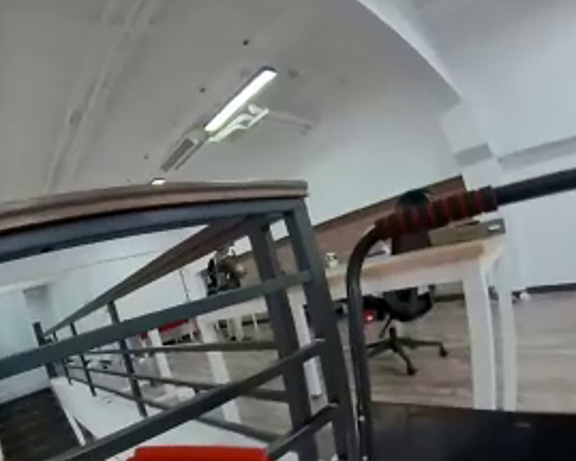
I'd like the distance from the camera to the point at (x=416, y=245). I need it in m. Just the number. 1.949
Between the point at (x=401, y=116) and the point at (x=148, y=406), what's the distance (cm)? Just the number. 429.3
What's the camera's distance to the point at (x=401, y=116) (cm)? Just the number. 436.5
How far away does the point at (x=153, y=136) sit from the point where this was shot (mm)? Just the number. 4868
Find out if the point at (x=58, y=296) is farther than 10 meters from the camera no
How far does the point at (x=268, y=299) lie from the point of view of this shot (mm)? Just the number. 944
